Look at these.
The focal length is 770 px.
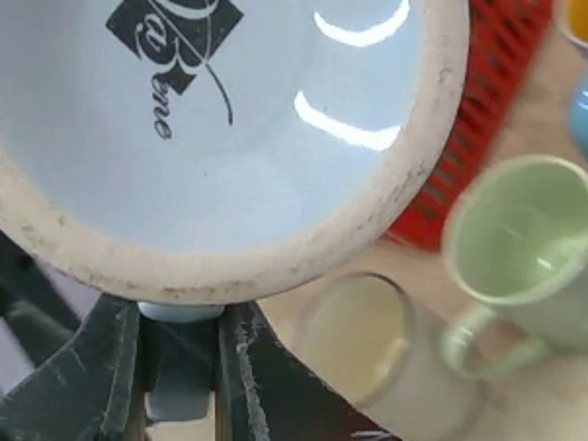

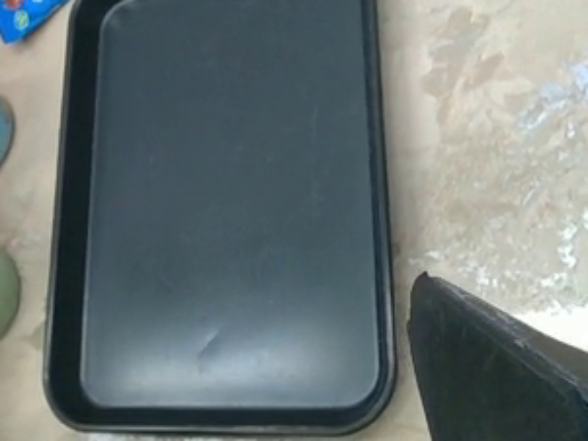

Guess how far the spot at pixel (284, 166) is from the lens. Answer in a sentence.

Its depth is about 50.2 cm.

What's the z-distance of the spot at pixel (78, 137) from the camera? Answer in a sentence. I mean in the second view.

The depth is 55.9 cm.

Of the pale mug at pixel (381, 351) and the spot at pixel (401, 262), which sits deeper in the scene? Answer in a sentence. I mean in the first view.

It would be the spot at pixel (401, 262).

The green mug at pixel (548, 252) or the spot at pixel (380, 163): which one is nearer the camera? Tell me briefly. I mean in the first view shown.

The spot at pixel (380, 163).

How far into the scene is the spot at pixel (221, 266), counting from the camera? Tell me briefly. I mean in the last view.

Maybe 50.1 cm.

